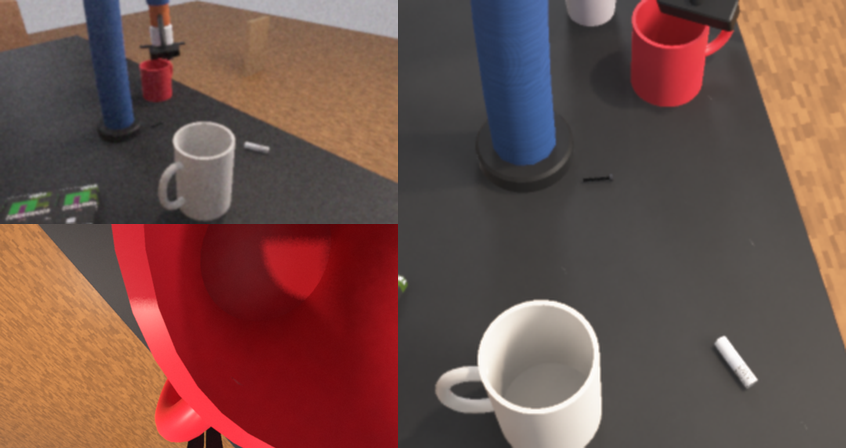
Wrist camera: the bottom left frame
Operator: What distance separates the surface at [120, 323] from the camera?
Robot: 111.8 centimetres
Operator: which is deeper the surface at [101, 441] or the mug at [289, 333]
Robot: The surface at [101, 441]
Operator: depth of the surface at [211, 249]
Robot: 8.4 centimetres
